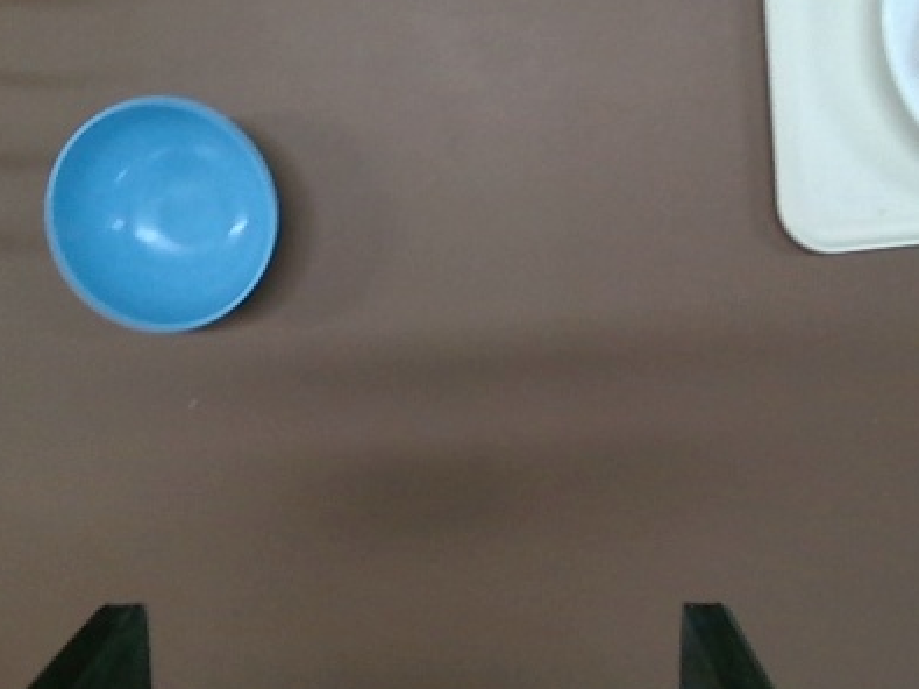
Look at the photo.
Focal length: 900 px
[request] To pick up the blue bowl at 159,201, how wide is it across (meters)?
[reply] ~0.137 m
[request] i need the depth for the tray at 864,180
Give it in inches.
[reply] ~22.1 in
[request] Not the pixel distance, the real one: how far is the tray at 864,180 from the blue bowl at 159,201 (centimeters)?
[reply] ~44.1 cm
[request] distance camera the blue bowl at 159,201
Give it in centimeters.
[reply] ~56.5 cm
